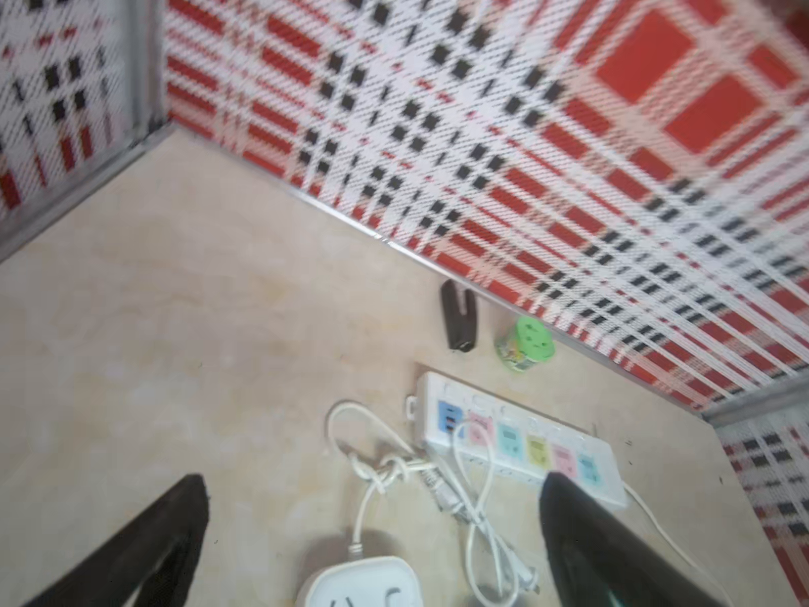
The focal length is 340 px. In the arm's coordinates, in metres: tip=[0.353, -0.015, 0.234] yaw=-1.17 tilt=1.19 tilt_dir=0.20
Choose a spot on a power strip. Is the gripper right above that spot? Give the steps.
Power strip: pixel (535, 445)
Where the gripper would land: (231, 561)
Offset right in the image ≈ 0.330 m
Offset up in the image ≈ 0.112 m
Image right, in the arm's axes = (cos(yaw), sin(yaw)) = (cos(-1.17), sin(-1.17)) = (0.390, -0.921)
Image up, in the arm's axes = (-sin(yaw), cos(yaw)) = (0.921, 0.390)
Move = offset right * image right + offset up * image up = 0.330 * (0.390, -0.921) + 0.112 * (0.921, 0.390) = (0.232, -0.260) m
Target = tip + move = (0.353, -0.015) + (0.232, -0.260) = (0.585, -0.275) m
Length of the move = sqrt(0.232^2 + (-0.260)^2) = 0.348 m
Lined up (within 0.02 m)? 0.348 >= 0.02, so no
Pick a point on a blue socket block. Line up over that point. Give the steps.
Blue socket block: pixel (451, 414)
Where the gripper would land: (231, 561)
Offset right in the image ≈ 0.207 m
Offset up in the image ≈ 0.130 m
Image right, in the arm's axes = (cos(yaw), sin(yaw)) = (cos(-1.17), sin(-1.17)) = (0.390, -0.921)
Image up, in the arm's axes = (-sin(yaw), cos(yaw)) = (0.921, 0.390)
Move = offset right * image right + offset up * image up = 0.207 * (0.390, -0.921) + 0.130 * (0.921, 0.390) = (0.200, -0.140) m
Target = tip + move = (0.353, -0.015) + (0.200, -0.140) = (0.553, -0.155) m
Length of the move = sqrt(0.200^2 + (-0.140)^2) = 0.244 m
Lined up before moving (within 0.02 m)? 0.244 >= 0.02, so no
